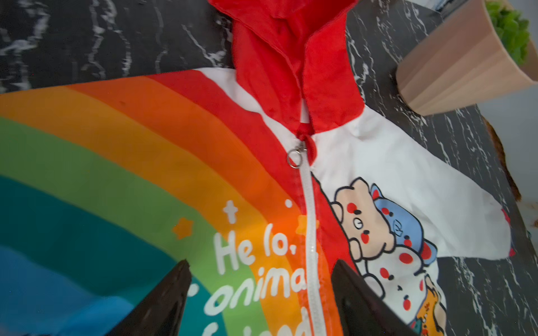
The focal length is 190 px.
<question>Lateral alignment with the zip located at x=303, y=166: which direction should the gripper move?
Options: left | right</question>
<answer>right</answer>
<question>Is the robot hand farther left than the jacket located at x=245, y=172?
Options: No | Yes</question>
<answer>No</answer>
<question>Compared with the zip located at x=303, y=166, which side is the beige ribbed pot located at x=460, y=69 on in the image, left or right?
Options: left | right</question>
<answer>right</answer>
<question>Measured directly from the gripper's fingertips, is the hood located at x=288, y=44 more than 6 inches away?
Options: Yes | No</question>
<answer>Yes</answer>
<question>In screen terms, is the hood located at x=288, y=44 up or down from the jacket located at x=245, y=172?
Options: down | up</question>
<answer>up</answer>
